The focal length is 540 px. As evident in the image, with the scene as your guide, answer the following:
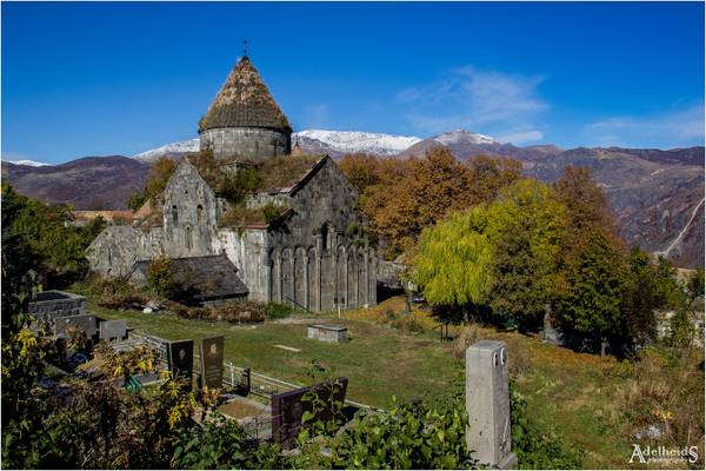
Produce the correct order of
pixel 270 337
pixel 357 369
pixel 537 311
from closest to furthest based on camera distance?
pixel 357 369
pixel 270 337
pixel 537 311

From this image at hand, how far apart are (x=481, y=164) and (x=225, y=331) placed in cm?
4207

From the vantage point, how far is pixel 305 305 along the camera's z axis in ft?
87.9

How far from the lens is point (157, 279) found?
76.4 ft

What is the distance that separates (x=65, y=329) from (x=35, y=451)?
431 inches

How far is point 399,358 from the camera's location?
1688 cm

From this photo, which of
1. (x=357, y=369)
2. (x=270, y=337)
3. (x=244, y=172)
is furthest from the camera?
(x=244, y=172)

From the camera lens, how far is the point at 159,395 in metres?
6.89

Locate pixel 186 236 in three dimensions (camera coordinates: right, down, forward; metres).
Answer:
(-8.87, 0.03, 28.84)

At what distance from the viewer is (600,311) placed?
66.0 ft

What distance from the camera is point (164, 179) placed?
179 feet

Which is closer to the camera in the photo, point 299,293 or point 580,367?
point 580,367

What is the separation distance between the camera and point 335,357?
16781 millimetres

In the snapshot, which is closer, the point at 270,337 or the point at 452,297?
the point at 270,337

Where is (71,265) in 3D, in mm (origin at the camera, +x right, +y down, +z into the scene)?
(-15831, 1686, 30422)

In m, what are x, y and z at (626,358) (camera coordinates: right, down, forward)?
(9.75, 4.38, 19.30)

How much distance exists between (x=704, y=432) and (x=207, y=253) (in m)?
22.6

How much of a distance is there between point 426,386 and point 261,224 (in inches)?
549

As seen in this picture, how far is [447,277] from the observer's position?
25.7 metres

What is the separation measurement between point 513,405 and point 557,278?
14.9 meters

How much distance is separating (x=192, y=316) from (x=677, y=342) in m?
18.6

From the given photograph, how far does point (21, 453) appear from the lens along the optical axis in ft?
18.9
